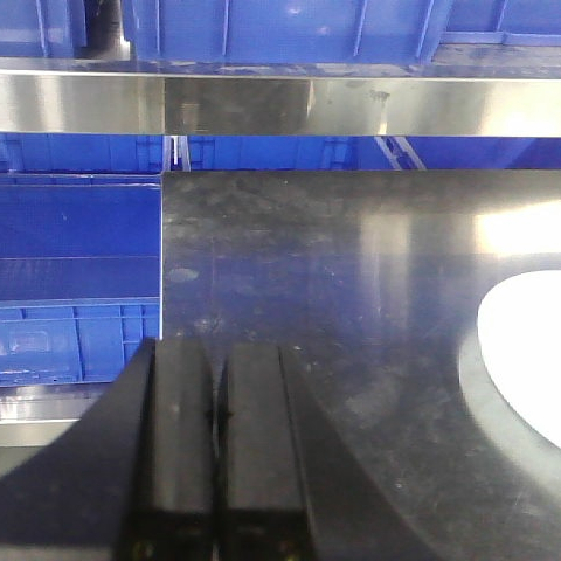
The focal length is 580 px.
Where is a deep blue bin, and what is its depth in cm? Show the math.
Position in the image: (255, 32)
Edge pixels: (125, 31), (443, 31)
Apparent size = 443 - 125 = 318 px
True size ≈ 30.8 cm
Distance from the camera = focal length * true size / apparent size = 580 * 30.8 / 318 = 56.2 cm
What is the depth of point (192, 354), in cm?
11.1
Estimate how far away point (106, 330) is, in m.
0.83
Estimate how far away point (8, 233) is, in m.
1.10
